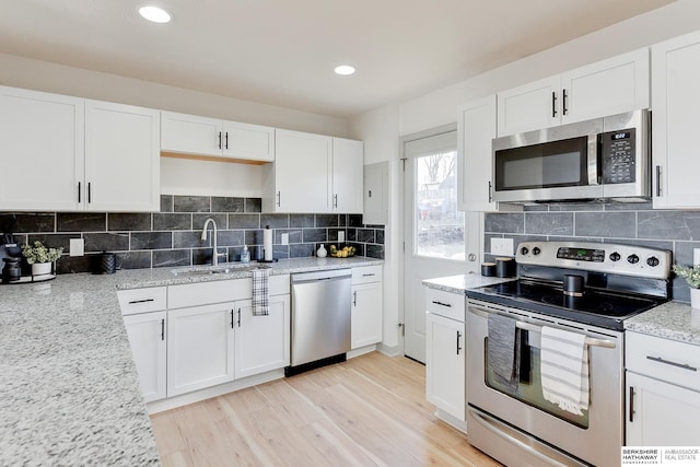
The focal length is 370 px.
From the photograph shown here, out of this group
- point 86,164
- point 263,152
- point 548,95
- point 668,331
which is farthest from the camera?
point 263,152

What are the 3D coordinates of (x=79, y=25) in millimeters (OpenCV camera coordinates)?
(-1518, -1166, 2094)

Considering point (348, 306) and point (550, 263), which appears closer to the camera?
point (550, 263)

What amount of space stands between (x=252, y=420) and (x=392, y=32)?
8.44 ft

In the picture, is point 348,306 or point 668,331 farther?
point 348,306

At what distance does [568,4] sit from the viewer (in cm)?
188

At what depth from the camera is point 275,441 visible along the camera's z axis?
2229mm

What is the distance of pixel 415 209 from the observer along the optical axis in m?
3.45

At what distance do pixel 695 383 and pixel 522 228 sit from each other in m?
1.33

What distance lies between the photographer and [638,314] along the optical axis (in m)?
1.63

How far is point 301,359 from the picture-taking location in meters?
3.11

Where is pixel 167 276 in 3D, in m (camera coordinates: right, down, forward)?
(-1.29, 0.30, 2.65)

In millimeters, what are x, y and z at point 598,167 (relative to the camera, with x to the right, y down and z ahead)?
(1237, -326, 1855)

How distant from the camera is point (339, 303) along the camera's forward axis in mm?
3303

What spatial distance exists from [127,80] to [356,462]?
3.12 m

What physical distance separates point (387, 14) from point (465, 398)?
2.20 meters

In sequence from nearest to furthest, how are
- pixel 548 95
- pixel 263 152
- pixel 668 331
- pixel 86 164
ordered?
1. pixel 668 331
2. pixel 548 95
3. pixel 86 164
4. pixel 263 152

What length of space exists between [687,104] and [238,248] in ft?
10.3

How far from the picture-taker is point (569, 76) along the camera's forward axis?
201 centimetres

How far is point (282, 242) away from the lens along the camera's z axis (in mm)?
3688

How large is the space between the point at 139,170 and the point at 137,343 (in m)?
1.21

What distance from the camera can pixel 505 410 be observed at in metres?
1.97

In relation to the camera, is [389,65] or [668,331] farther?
[389,65]
